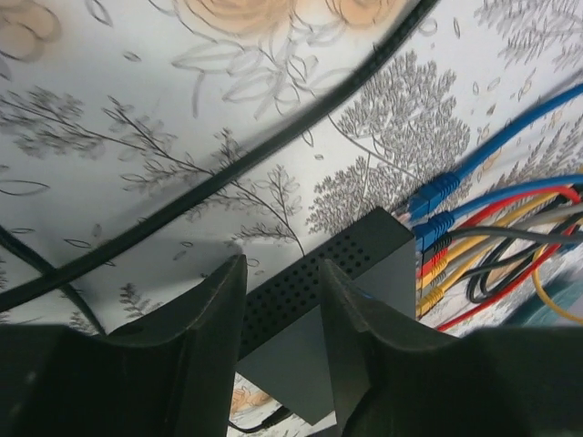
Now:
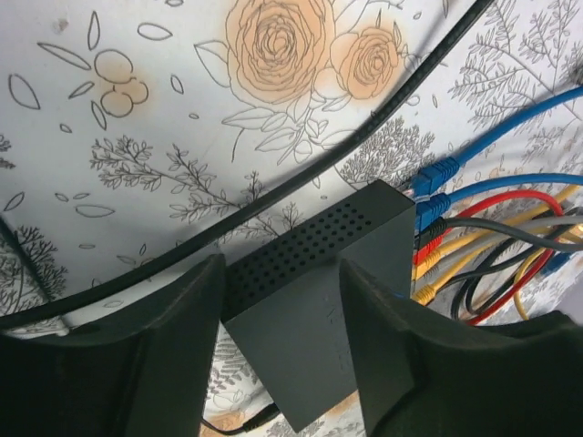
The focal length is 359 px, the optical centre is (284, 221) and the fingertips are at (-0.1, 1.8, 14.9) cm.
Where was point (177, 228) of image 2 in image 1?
[135, 203]
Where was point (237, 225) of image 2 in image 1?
[211, 195]
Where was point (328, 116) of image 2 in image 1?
[317, 51]
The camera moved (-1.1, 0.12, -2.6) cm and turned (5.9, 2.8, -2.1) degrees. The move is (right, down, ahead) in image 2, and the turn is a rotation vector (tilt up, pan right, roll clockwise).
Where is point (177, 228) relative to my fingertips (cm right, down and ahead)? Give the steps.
Same point in image 1: (135, 203)
Lens distortion: small
Without the rotation = (135, 203) rotated by (-5.9, -2.8, 2.1) degrees = (114, 234)
Disparity in x = 114 - 177 = -63 px
Pixels from centre = 114 - 284 = -170 px
Depth = (focal length · move right - pixels from centre · move ahead) / disparity = (359 · (-1.1) - (-170) · (-2.6)) / (-63) = (-394.9 - 442) / (-63) = -836.9 / (-63) = 13.3 cm
Right of the camera = (x - centre x) · depth / focal length = (177 - 284) · 13.3 / 359 = -4.0 cm
Down from the camera = (y - centre y) · depth / focal length = (228 - 221) · 13.3 / 359 = 0.3 cm
Offset = (right, down, depth) - fingertips = (-4.0, 0.3, 13.3) - (-0.1, 1.8, 14.9) = (-3.9, -1.5, -1.6) cm
Between the fingers? no
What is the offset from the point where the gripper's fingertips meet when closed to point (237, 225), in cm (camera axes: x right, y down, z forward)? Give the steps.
Same point in image 1: (211, 195)
Lens distortion: small
Without the rotation = (211, 195) rotated by (-5.9, -2.8, 2.1) degrees = (193, 229)
Disparity in x = 193 - 237 = -44 px
Pixels from centre = 193 - 284 = -91 px
Depth = (focal length · move right - pixels from centre · move ahead) / disparity = (359 · (-1.1) - (-91) · (-2.6)) / (-44) = (-394.9 - 236.6) / (-44) = -631.5 / (-44) = 14.4 cm
Right of the camera = (x - centre x) · depth / focal length = (237 - 284) · 14.4 / 359 = -1.9 cm
Down from the camera = (y - centre y) · depth / focal length = (225 - 221) · 14.4 / 359 = 0.2 cm
Offset = (right, down, depth) - fingertips = (-1.9, 0.2, 14.4) - (-0.1, 1.8, 14.9) = (-1.8, -1.6, -0.5) cm
Between the fingers? maybe
